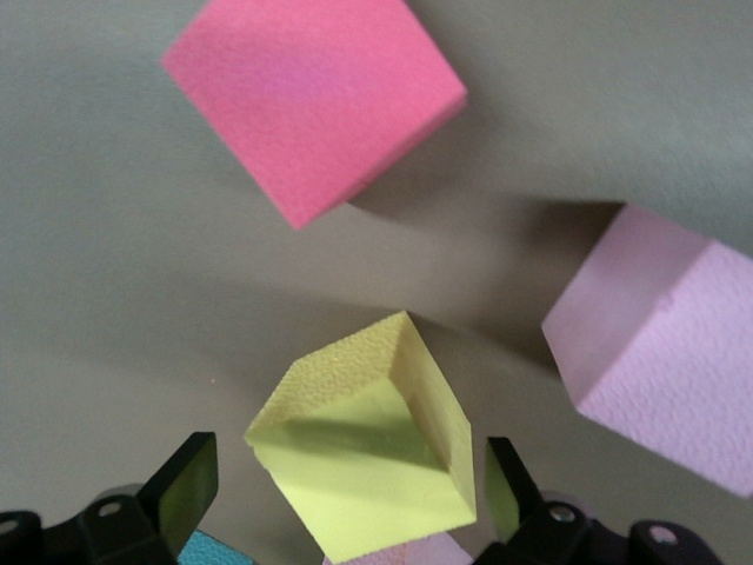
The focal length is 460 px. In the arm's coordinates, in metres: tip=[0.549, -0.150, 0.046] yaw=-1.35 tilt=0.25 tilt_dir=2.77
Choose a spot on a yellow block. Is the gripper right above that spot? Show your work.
Yellow block: at (371, 453)
Spot straight below the gripper: (351, 460)
Offset right in the image ≈ 0.008 m
Offset up in the image ≈ 0.008 m
Image right, in the arm's axes = (cos(yaw), sin(yaw)) = (cos(-1.35), sin(-1.35)) = (0.219, -0.976)
Image up, in the arm's axes = (-sin(yaw), cos(yaw)) = (0.976, 0.219)
Move = offset right × image right + offset up × image up = 0.008 × (0.219, -0.976) + 0.008 × (0.976, 0.219) = (0.010, -0.006) m
Target = tip + move = (0.549, -0.150) + (0.010, -0.006) = (0.559, -0.156) m
Length of the move = √(0.010² + (-0.006)²) = 0.012 m
Lined up (within 0.02 m)? 0.012 < 0.02, so yes
